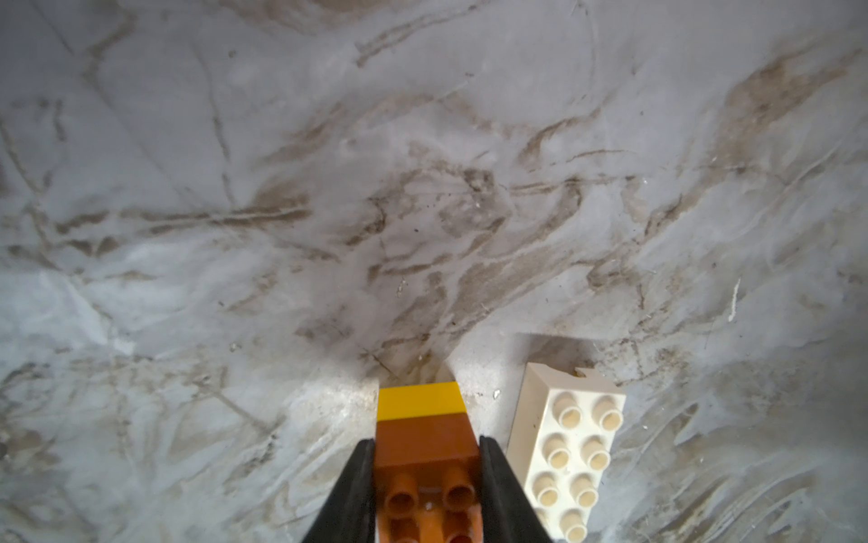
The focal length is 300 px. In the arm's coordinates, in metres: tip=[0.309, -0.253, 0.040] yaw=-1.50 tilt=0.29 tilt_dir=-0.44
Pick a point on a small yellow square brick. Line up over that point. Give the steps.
Small yellow square brick: at (418, 400)
Where the gripper would land: (429, 455)
Error right in the picture ≈ -0.001 m
Error up in the picture ≈ 0.005 m
Picture right, in the arm's axes = (cos(yaw), sin(yaw)) = (cos(-1.50), sin(-1.50)) = (0.071, -0.997)
Picture up, in the arm's axes = (-sin(yaw), cos(yaw)) = (0.997, 0.071)
Move = error right × picture right + error up × picture up = -0.001 × (0.071, -0.997) + 0.005 × (0.997, 0.071) = (0.005, 0.001) m
New position = tip + move = (0.309, -0.253) + (0.005, 0.001) = (0.314, -0.252) m
Distance to move = √(0.005² + 0.001²) = 0.005 m
Lined up already (within 0.02 m)? 0.005 < 0.02, so yes
